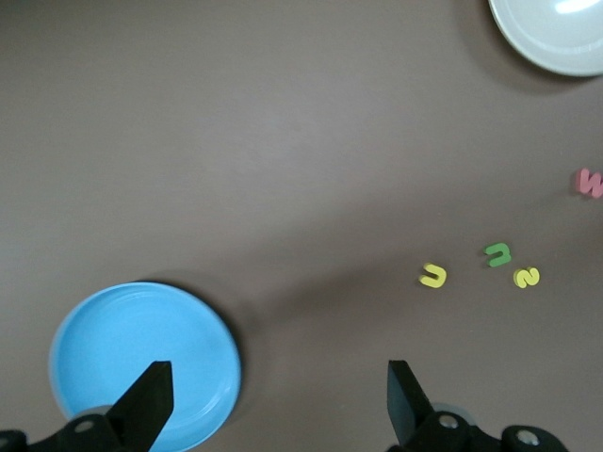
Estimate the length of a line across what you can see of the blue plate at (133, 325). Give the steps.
Physical size ≈ 19.9 cm
Opposite edges: (59, 328), (237, 398)
Size in pixels = √((237 - 59)² + (398 - 328)²) = 191 px
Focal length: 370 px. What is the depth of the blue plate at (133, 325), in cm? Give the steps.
Depth = focal length · physical size / size in pixels = 370 · 19.9 / 191 = 38.5 cm
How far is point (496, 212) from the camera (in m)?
0.39
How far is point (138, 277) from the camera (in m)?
0.40
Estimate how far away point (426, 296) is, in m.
0.40
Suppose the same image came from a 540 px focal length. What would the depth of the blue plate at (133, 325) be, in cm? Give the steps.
Depth = focal length · physical size / size in pixels = 540 · 19.9 / 191 = 56.3 cm
